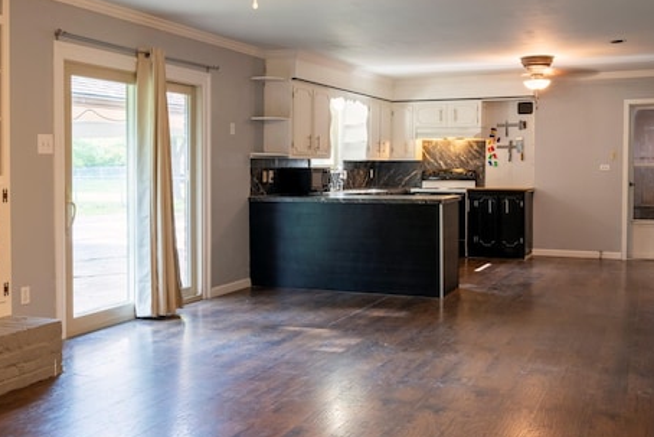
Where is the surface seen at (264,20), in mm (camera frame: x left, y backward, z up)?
(517, -5855, 1628)

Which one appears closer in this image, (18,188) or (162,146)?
(18,188)

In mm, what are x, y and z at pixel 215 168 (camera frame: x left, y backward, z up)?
(1051, -6724, 475)

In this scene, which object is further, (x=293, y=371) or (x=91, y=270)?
(x=91, y=270)

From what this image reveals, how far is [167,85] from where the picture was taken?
6.11 meters

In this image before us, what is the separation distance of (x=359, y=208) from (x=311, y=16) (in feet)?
6.38

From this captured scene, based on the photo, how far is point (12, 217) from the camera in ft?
14.9

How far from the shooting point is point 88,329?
533 centimetres

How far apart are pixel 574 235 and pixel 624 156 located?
3.98 ft

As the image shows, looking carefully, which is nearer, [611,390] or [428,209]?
[611,390]

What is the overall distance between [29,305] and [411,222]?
3.37 m

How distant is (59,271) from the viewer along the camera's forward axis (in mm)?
4952

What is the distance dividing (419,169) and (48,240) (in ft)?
21.4

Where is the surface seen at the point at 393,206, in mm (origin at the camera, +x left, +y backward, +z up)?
(-622, -6688, 109)

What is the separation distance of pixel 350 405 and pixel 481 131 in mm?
6970

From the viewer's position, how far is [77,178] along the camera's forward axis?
5175 millimetres

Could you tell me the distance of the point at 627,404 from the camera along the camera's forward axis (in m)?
3.73

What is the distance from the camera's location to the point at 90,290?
5.38 meters

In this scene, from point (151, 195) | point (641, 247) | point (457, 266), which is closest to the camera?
point (151, 195)

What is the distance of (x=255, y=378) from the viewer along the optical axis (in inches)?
164

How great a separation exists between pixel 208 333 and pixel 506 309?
253cm

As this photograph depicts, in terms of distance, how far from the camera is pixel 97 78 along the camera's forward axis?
5301 millimetres

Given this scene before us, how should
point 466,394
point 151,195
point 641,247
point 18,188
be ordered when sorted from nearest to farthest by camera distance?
point 466,394 < point 18,188 < point 151,195 < point 641,247
